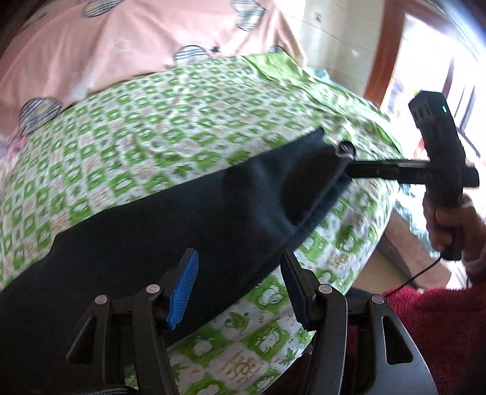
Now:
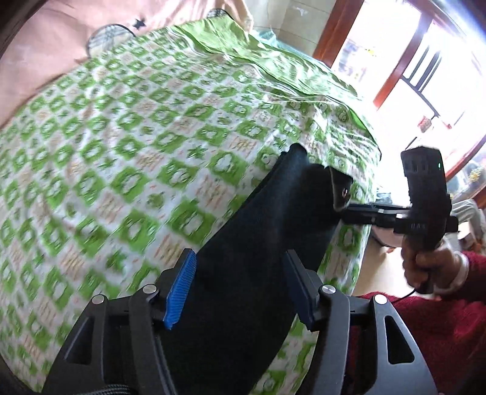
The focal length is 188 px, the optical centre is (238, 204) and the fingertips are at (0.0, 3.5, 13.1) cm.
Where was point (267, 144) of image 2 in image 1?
[304, 133]
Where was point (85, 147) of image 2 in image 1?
[173, 118]
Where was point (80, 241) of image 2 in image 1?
[158, 160]
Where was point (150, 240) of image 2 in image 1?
[212, 164]
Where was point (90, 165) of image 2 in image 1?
[176, 126]
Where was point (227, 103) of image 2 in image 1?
[279, 110]
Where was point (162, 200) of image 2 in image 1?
[226, 147]
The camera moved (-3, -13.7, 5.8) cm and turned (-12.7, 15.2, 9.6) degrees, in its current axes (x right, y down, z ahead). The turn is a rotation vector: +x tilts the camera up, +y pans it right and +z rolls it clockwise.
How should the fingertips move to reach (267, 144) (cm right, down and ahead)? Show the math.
Match in image 1: (304, 133)
Lens distortion: too large to triangulate
Estimated depth ≈ 25.3 cm
Right of the camera ≈ 4.1 cm
Down from the camera ≈ -8.4 cm
Offset = (right, down, depth) - fingertips = (4.1, -8.4, 25.3) - (0.0, 3.5, 13.1) = (4.1, -11.9, 12.2) cm
Would the fingertips close on that exact spot? no
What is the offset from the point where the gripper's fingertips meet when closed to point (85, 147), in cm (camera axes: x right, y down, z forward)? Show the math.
Match in image 1: (173, 118)
Lens distortion: noticeable, but triangulation still works here
Without the rotation = (173, 118) rotated by (12.7, -15.2, -9.6) degrees = (70, 61)
Disparity in y = 61 - 147 = -86 px
Pixels from centre = 61 - 204 = -143 px
Depth = (focal length × move down - pixels from centre × move ahead) / disparity = (188 × (-13.7) - (-143) × 5.8) / (-86) = (-2575.6 - (-829.4)) / (-86) = -1746.2 / (-86) = 20.3 cm
Right of the camera ≈ -23.2 cm
Down from the camera ≈ -8.6 cm
Offset = (right, down, depth) - fingertips = (-23.2, -8.6, 20.3) - (0.0, 3.5, 13.1) = (-23.2, -12.1, 7.2) cm
Would the fingertips close on that exact spot? no
